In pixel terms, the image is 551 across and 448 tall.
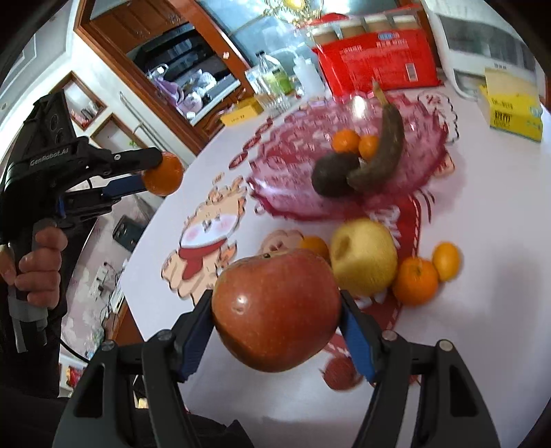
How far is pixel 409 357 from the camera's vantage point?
5.6 centimetres

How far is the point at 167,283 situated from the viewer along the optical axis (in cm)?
38.4

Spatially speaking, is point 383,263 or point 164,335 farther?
point 383,263

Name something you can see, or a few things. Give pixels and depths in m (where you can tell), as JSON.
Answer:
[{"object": "browned banana", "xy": [382, 152], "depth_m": 0.228}, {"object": "dark avocado", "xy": [334, 174], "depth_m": 0.238}, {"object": "red apple", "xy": [276, 310], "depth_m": 0.080}, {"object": "yellow pear", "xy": [363, 258], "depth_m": 0.156}, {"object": "pink glass fruit dish", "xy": [427, 152]}]

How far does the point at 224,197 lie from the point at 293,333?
0.399m

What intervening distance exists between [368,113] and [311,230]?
0.735 feet

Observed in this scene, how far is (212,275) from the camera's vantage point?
0.328 metres

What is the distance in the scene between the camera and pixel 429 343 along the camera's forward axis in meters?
0.136

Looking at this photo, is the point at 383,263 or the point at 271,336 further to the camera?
the point at 383,263

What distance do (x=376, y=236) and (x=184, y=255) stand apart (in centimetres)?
36.7

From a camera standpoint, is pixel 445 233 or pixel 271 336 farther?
pixel 445 233

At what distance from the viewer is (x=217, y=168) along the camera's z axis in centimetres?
54.5

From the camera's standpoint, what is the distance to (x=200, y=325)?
3.32 inches

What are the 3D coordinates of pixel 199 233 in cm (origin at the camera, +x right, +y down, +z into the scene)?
(-15.7, -0.8, 41.3)

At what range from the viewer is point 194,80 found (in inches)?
55.44

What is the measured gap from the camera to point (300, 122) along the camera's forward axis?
33.4 cm

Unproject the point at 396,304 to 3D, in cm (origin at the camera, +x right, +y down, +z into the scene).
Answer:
(11.8, 6.5, 17.4)

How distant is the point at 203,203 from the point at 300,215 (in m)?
0.345
